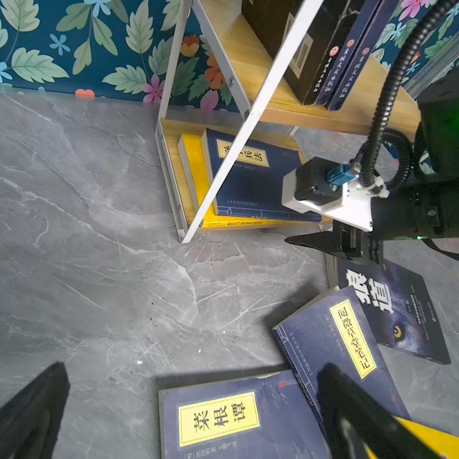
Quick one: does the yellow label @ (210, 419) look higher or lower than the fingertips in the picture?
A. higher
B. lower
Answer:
B
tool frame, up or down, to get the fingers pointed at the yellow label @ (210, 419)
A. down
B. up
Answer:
A
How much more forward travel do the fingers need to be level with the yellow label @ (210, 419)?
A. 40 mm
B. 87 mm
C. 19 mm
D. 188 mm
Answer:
B
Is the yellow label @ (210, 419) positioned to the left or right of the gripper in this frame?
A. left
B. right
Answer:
B
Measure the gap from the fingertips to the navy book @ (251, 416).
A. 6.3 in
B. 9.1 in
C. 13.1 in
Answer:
B
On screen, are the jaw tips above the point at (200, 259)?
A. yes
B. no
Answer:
B
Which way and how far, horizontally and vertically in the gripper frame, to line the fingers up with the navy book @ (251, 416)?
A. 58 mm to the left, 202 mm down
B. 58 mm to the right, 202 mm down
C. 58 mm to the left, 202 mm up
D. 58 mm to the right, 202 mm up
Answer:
B
